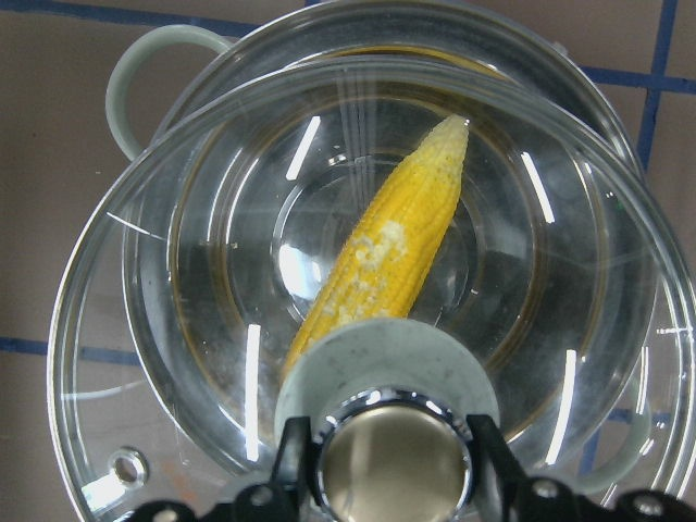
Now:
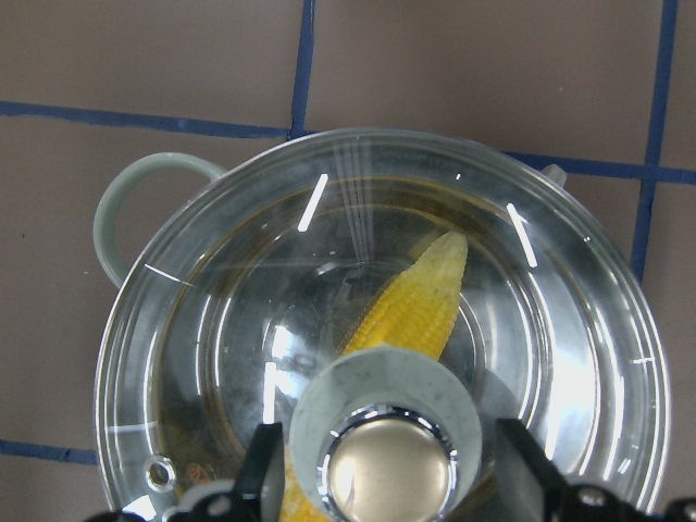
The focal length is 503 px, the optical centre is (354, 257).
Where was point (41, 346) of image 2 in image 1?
[54, 245]
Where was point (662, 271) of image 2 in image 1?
[663, 179]
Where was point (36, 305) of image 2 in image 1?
[48, 204]
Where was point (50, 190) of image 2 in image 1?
[60, 89]
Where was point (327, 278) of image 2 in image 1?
[341, 173]
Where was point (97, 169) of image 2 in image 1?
[108, 67]
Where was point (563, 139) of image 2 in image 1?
[573, 46]
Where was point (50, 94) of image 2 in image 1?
out of view
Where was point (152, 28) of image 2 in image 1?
out of view
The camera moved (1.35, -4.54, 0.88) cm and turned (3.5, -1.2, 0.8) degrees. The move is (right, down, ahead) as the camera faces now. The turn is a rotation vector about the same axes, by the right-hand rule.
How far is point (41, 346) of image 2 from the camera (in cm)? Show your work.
Match in image 1: (54, 245)
Lens distortion: small
Corrected for the turn = (54, 245) rotated by (-3.5, 1.2, -0.8) degrees = (68, 280)
Shift in y = 280 − 346 = -66 px
Pixels from centre = 280 − 257 = 23 px
Depth = (focal length × move down − pixels from centre × move ahead) ÷ shift = (503 × (-4.54) − 23 × 0.88) ÷ (-66) = (-2283.62 − 20.24) ÷ (-66) = -2303.86 ÷ (-66) = 34.9 cm
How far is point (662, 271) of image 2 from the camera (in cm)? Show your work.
Match in image 1: (663, 179)
Lens distortion: small
Corrected for the turn = (663, 179) rotated by (-3.5, 1.2, -0.8) degrees = (674, 205)
Shift in y = 205 − 271 = -66 px
Pixels from centre = 205 − 257 = -52 px
Depth = (focal length × move down − pixels from centre × move ahead) ÷ shift = (503 × (-4.54) − (-52) × 0.88) ÷ (-66) = (-2283.62 − (-45.76)) ÷ (-66) = -2237.86 ÷ (-66) = 33.9 cm
